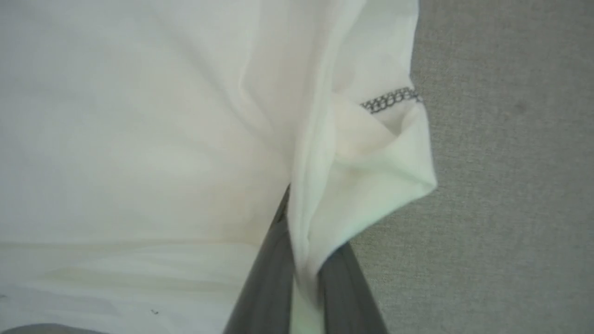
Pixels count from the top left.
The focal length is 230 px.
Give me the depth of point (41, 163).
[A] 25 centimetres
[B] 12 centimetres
B
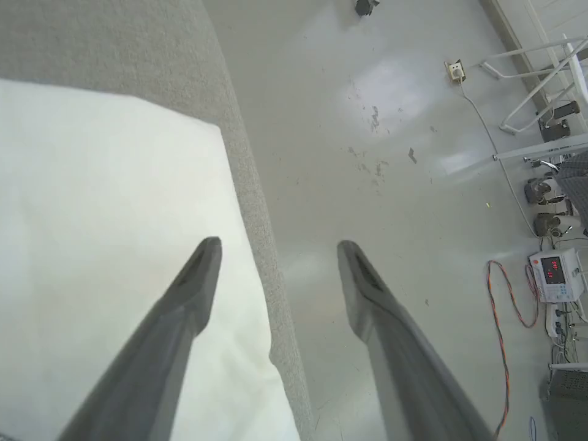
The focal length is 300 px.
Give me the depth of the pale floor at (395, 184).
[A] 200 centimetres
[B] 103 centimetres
B
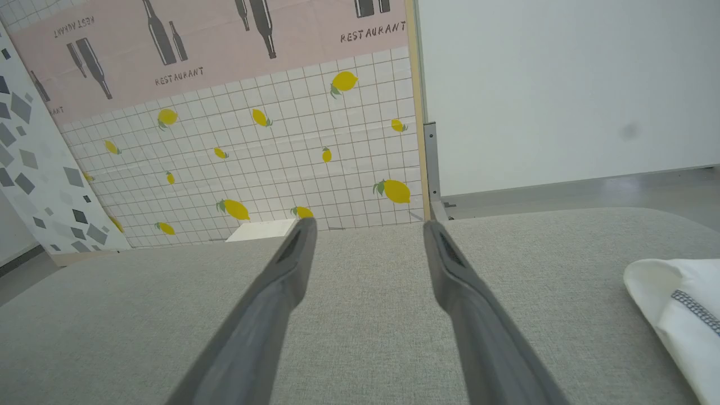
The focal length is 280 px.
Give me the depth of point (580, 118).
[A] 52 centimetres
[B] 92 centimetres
B
